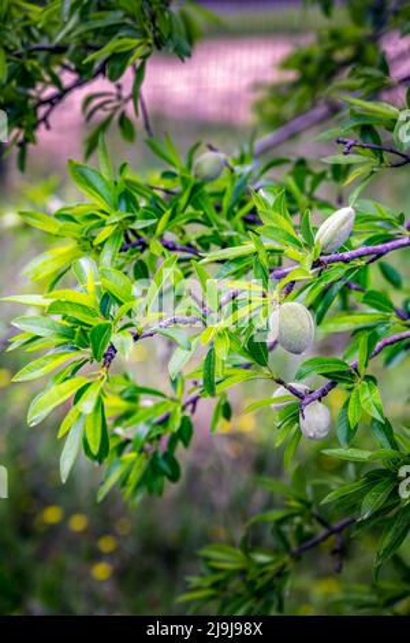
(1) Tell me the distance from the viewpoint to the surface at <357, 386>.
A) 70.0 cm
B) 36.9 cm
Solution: A
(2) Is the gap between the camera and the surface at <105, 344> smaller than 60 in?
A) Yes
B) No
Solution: A
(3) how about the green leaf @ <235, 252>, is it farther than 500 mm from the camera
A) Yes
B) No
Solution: A
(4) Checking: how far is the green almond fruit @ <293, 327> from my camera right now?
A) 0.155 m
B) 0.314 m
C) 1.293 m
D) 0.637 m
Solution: D
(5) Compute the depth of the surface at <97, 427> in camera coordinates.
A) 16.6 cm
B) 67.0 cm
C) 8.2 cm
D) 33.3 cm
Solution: B
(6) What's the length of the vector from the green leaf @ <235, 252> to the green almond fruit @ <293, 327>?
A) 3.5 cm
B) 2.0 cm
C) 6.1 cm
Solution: C
